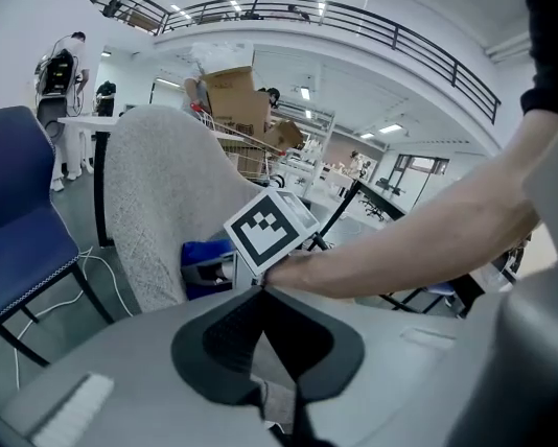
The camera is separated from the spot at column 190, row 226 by 25.3 centimeters.
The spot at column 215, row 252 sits 22.4 centimeters from the camera.
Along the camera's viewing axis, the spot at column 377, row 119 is 388.9 centimeters out.
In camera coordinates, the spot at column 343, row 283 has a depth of 16.8 centimeters.
